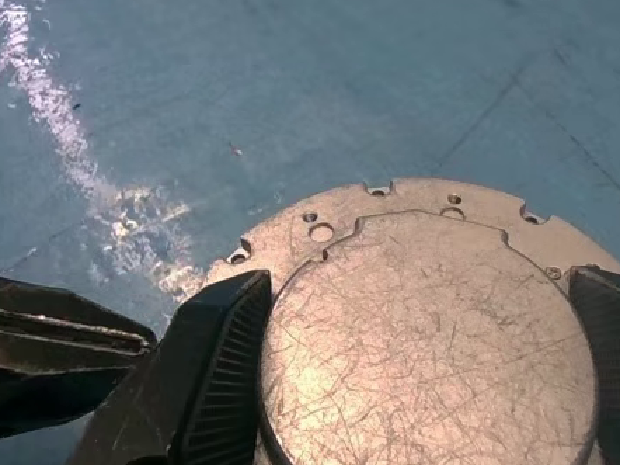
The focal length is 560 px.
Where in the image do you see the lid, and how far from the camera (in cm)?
(427, 354), 8.9 cm

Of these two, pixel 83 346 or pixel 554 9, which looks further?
pixel 554 9

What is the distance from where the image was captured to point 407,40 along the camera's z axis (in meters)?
0.24

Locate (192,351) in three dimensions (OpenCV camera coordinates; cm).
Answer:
(-1.6, 1.6, 7.6)

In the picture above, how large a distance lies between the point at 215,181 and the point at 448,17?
13.8 centimetres

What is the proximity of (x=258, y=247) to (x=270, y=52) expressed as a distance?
0.15 metres

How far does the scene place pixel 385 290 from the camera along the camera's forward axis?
98mm

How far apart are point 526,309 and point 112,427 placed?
6.7 cm

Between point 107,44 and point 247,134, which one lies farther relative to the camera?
point 107,44

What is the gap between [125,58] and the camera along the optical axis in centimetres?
23.9

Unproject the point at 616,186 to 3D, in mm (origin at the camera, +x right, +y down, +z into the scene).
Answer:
(105, -16, 181)

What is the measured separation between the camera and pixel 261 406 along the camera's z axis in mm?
87

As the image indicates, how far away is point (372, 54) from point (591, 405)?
0.606 ft

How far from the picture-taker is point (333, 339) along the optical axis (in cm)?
9.3

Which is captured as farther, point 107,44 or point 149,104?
point 107,44

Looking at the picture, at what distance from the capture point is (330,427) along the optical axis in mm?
83

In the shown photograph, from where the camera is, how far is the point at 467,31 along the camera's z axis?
24.2 cm

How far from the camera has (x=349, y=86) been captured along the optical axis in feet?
0.73
